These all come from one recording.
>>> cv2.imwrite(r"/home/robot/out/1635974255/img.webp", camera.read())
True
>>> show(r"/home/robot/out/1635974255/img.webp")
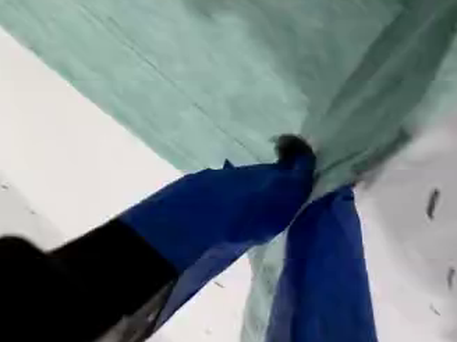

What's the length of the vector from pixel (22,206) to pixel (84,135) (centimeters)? Approximately 5.5 cm.
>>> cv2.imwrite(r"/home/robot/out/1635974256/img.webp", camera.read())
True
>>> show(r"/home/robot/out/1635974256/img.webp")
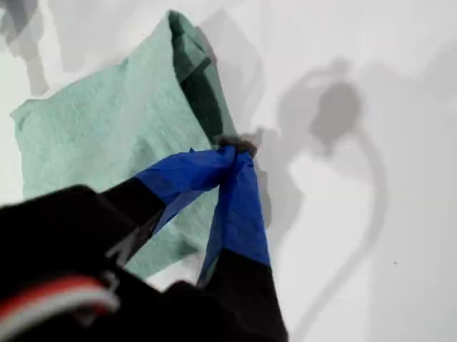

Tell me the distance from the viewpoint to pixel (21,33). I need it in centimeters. Approximately 32.9 cm.
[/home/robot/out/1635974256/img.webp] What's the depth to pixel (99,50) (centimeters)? Approximately 30.8 cm.
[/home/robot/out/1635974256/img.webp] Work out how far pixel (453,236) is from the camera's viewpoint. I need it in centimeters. Approximately 22.5 cm.
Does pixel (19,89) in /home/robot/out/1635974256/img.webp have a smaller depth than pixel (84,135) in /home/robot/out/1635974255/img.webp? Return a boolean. False
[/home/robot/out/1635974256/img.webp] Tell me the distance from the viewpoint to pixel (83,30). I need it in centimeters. Approximately 31.3 cm.
